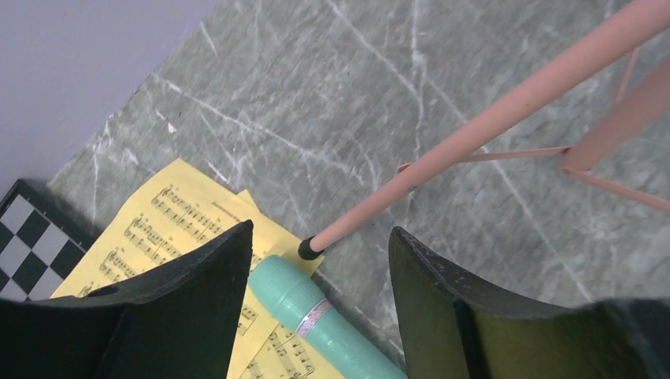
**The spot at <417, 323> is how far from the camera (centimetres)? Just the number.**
9.8

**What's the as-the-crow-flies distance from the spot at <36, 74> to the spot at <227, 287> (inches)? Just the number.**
16.2

